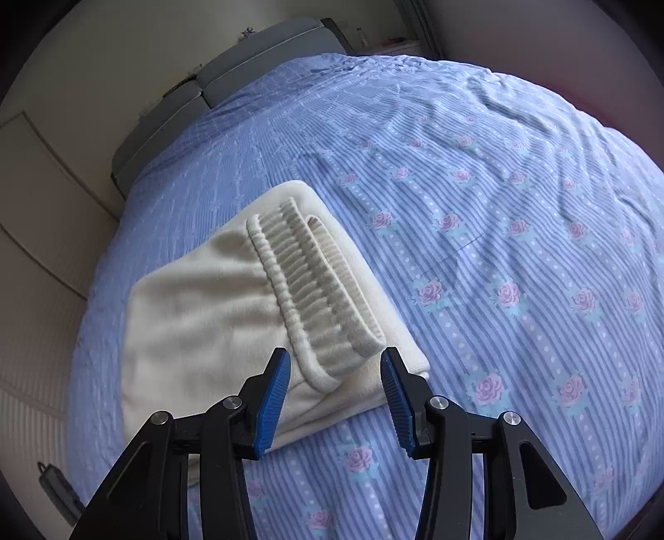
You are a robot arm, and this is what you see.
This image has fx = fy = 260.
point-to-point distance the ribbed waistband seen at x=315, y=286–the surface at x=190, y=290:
13.4 cm.
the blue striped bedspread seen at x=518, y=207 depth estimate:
18.8 cm.
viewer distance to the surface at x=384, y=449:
15.1 cm.
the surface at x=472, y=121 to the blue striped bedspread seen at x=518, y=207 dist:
17.9 cm.
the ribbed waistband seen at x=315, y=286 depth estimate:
16.8 cm.
